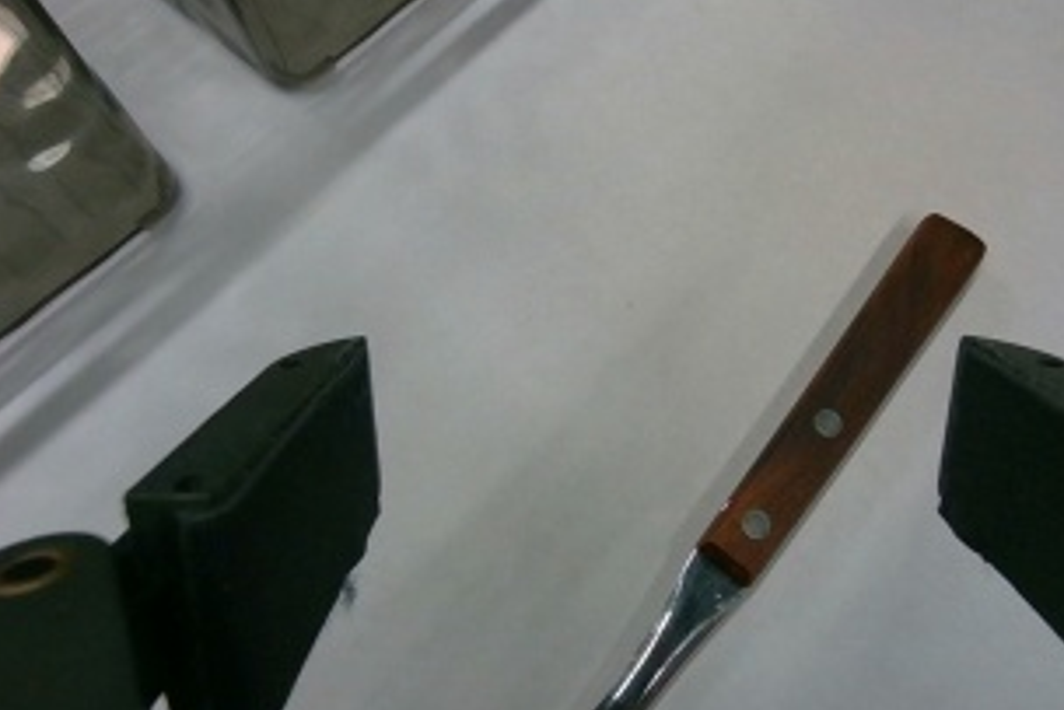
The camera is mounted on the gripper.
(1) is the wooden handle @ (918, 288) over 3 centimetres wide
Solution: Nope
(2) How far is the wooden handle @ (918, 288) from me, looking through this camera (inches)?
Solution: 6.9 inches
